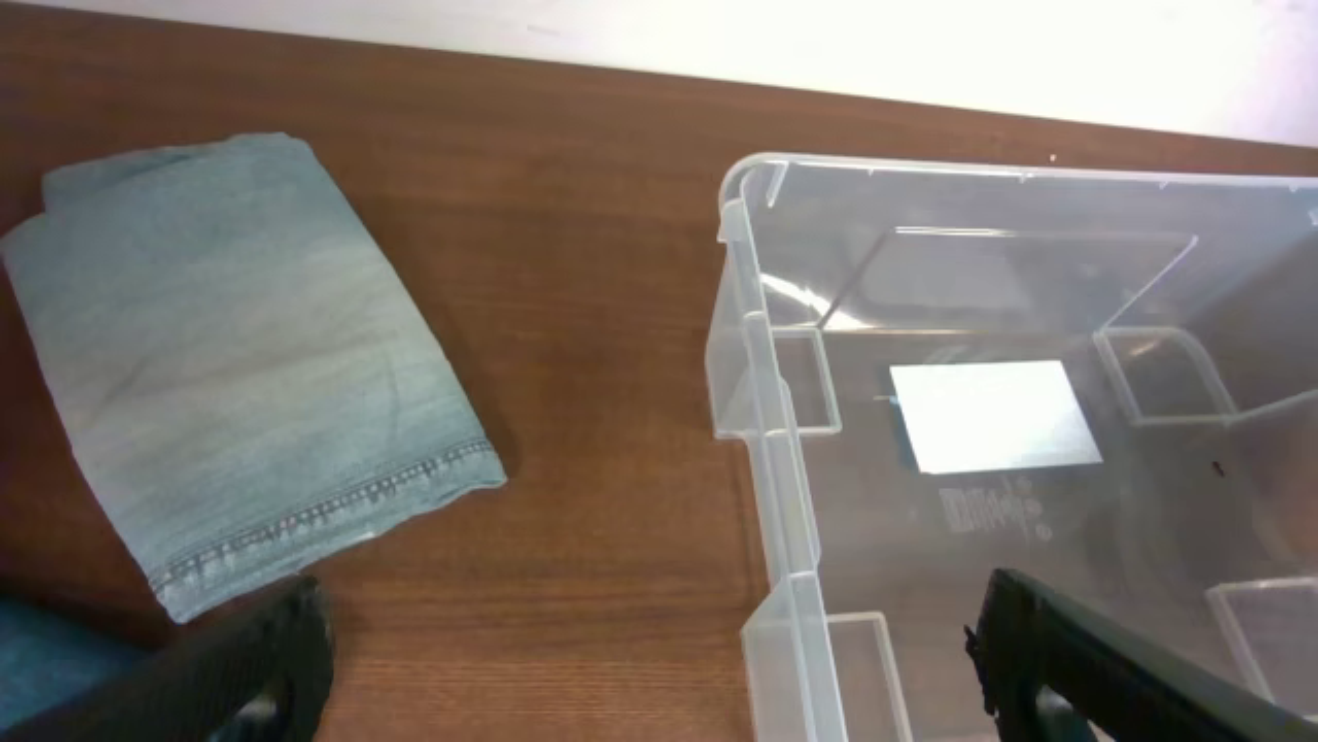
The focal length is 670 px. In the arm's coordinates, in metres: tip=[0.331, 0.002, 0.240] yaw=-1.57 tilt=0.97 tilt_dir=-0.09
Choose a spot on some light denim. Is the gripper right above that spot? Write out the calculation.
Light denim: at (272, 425)
Going straight down, the gripper lands at: (587, 704)
Error right in the picture ≈ -0.156 m
Error up in the picture ≈ 0.112 m
Picture right, in the arm's axes = (cos(yaw), sin(yaw)) = (cos(-1.57), sin(-1.57)) = (0.001, -1.000)
Picture up, in the arm's axes = (-sin(yaw), cos(yaw)) = (1.000, 0.001)
Move = error right * picture right + error up * picture up = -0.156 * (0.001, -1.000) + 0.112 * (1.000, 0.001) = (0.112, 0.156) m
Goal = tip + move = (0.331, 0.002) + (0.112, 0.156) = (0.443, 0.158) m
Distance to move = sqrt(0.112^2 + 0.156^2) = 0.192 m
Lined up (within 0.02 m)? 0.192 >= 0.02, so no
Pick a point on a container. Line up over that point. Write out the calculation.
Container: at (1014, 349)
Going straight down, the gripper lands at: (587, 704)
Error right in the picture ≈ 0.267 m
Error up in the picture ≈ 0.215 m
Picture right, in the arm's axes = (cos(yaw), sin(yaw)) = (cos(-1.57), sin(-1.57)) = (0.001, -1.000)
Picture up, in the arm's axes = (-sin(yaw), cos(yaw)) = (1.000, 0.001)
Move = error right * picture right + error up * picture up = 0.267 * (0.001, -1.000) + 0.215 * (1.000, 0.001) = (0.215, -0.267) m
Goal = tip + move = (0.331, 0.002) + (0.215, -0.267) = (0.546, -0.265) m
Distance to move = sqrt(0.215^2 + (-0.267)^2) = 0.343 m
Lined up before moving (within 0.02 m)? 0.343 >= 0.02, so no
